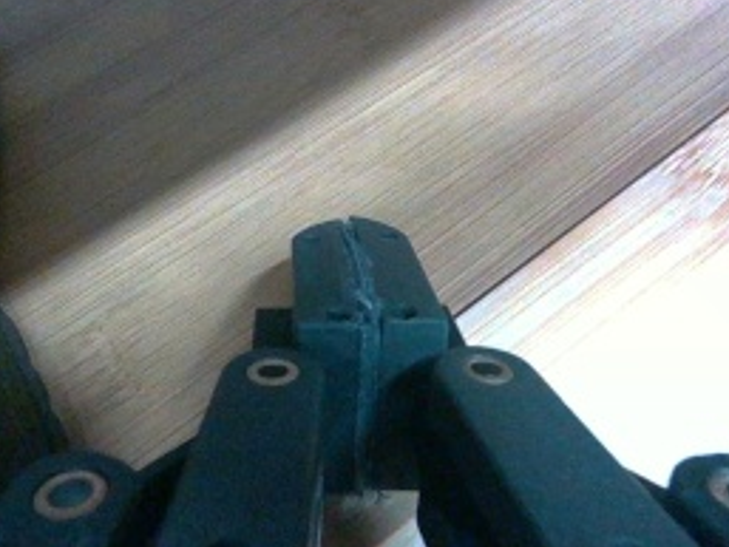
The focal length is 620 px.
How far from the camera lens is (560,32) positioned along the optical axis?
14.8cm

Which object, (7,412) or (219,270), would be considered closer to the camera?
(7,412)

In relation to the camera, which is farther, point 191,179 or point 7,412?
point 191,179

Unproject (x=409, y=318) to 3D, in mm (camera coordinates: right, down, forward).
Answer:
(5, 6, 77)

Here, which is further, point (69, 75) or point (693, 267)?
point (69, 75)

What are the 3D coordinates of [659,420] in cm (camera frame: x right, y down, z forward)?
(4.8, 2.4, 11.0)

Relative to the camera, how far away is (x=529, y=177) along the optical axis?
13.0 cm

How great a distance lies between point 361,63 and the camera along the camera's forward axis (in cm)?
14.5

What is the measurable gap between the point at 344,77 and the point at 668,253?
7.7cm

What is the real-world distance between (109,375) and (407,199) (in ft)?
0.222

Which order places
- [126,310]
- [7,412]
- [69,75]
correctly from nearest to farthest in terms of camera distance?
[7,412]
[126,310]
[69,75]

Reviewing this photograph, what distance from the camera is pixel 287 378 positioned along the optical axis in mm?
71

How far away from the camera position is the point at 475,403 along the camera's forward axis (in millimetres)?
69

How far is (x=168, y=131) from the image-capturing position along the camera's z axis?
0.448ft

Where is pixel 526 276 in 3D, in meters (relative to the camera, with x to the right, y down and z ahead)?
(0.030, 0.000, 0.120)

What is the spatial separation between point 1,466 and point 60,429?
0.023 meters

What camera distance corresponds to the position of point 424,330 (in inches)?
3.04

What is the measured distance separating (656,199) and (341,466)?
0.085m

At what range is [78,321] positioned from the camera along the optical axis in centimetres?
11.5

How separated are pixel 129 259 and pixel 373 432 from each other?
6.8 cm

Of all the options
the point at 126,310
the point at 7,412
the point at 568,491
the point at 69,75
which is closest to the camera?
the point at 568,491

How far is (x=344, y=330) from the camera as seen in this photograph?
76mm

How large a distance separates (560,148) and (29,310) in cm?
11.3
